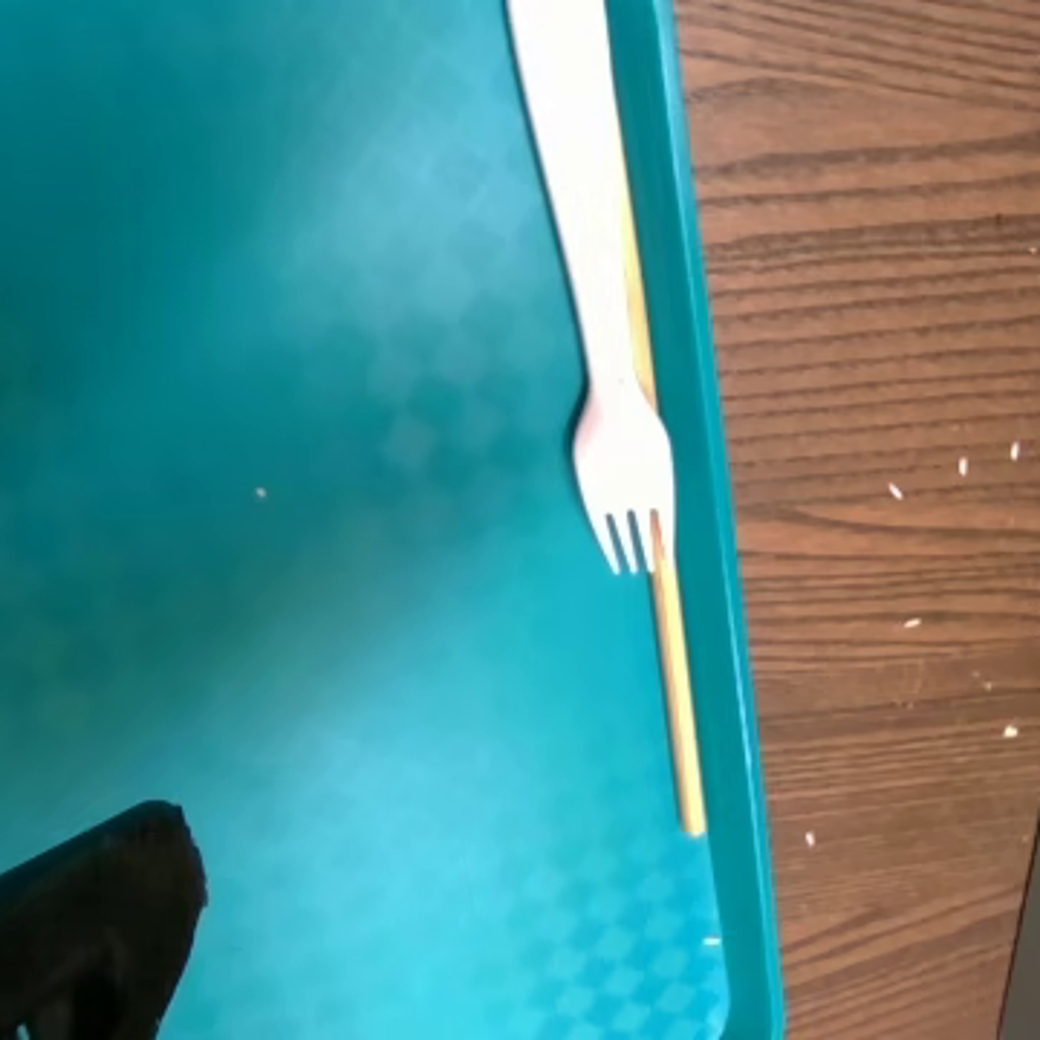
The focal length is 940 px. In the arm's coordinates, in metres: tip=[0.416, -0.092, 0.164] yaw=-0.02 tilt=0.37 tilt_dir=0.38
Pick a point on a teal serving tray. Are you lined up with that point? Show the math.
Teal serving tray: at (160, 550)
Spot straight below the gripper: (431, 463)
Gap right in the image ≈ -0.067 m
Gap up in the image ≈ -0.017 m
Image right, in the arm's axes = (cos(yaw), sin(yaw)) = (cos(-0.02), sin(-0.02)) = (1.000, -0.020)
Image up, in the arm's axes = (-sin(yaw), cos(yaw)) = (0.020, 1.000)
Move = gap right * image right + gap up * image up = -0.067 * (1.000, -0.020) + (-0.017) * (0.020, 1.000) = (-0.067, -0.016) m
Target = tip + move = (0.416, -0.092) + (-0.067, -0.016) = (0.349, -0.108) m
Length of the move = sqrt((-0.067)^2 + (-0.016)^2) = 0.069 m
Lined up (within 0.02 m)? 0.069 >= 0.02, so no
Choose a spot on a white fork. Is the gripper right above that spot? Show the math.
White fork: at (648, 486)
Spot straight below the gripper: (431, 463)
Gap right in the image ≈ 0.055 m
Gap up in the image ≈ -0.007 m
Image right, in the arm's axes = (cos(yaw), sin(yaw)) = (cos(-0.02), sin(-0.02)) = (1.000, -0.020)
Image up, in the arm's axes = (-sin(yaw), cos(yaw)) = (0.020, 1.000)
Move = gap right * image right + gap up * image up = 0.055 * (1.000, -0.020) + (-0.007) * (0.020, 1.000) = (0.055, -0.008) m
Target = tip + move = (0.416, -0.092) + (0.055, -0.008) = (0.471, -0.100) m
Length of the move = sqrt(0.055^2 + (-0.008)^2) = 0.056 m
Lined up (within 0.02 m)? 0.056 >= 0.02, so no
